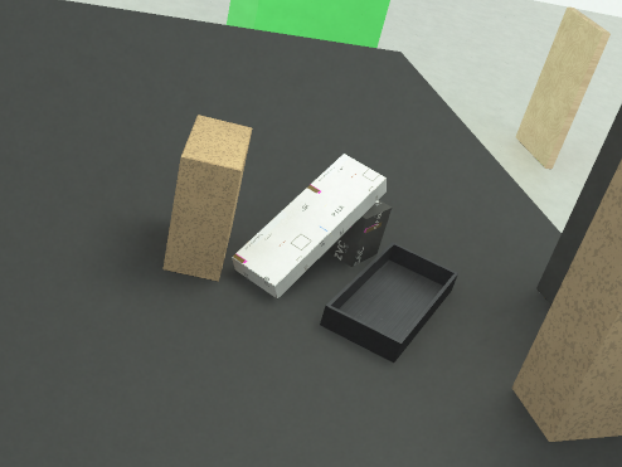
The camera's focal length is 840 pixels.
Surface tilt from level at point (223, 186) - 90°
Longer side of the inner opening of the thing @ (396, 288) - 11.7cm
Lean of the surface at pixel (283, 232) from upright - 62°
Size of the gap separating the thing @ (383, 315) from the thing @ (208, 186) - 8.1cm
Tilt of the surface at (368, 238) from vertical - 0°
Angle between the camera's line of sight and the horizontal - 30°
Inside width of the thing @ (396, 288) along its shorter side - 5.5cm
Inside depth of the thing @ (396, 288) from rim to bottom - 1.5cm
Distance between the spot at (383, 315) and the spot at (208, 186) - 16.0cm
